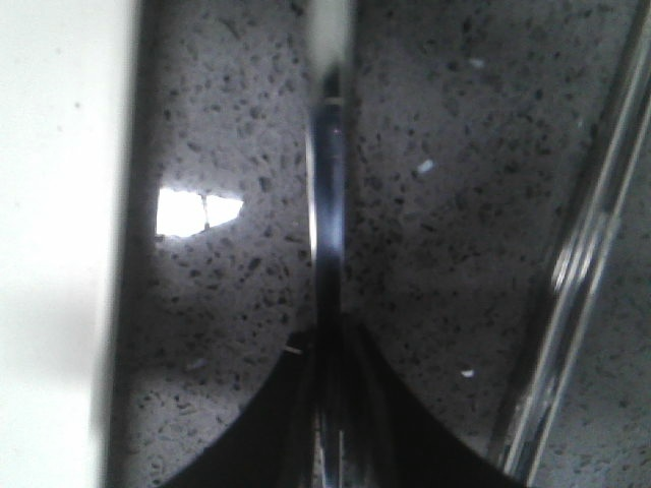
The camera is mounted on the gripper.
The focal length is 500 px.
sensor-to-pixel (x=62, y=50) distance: 10 cm.
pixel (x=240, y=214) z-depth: 11 cm.
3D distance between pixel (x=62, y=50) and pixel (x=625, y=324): 14 cm.
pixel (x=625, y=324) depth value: 13 cm.
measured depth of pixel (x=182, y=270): 12 cm.
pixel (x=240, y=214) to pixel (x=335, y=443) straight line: 6 cm.
